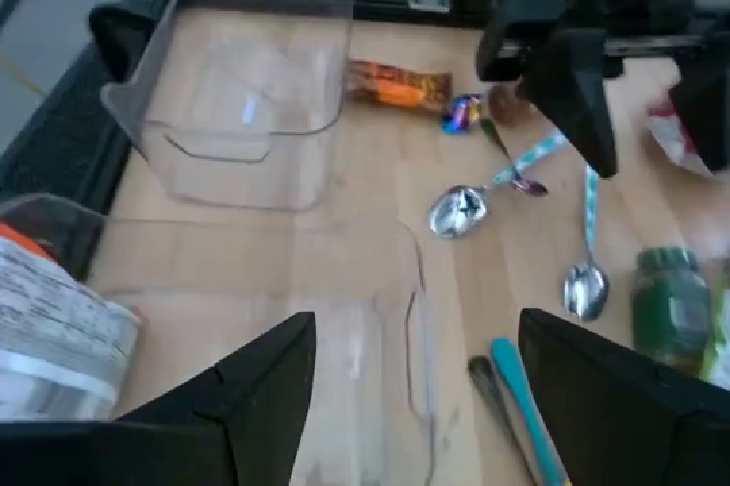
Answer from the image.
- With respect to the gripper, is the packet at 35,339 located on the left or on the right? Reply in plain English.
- It's left for the packet at 35,339.
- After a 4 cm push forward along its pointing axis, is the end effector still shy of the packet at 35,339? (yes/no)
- yes
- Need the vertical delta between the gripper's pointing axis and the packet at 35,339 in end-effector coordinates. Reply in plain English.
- I'd say 6.7 cm down.
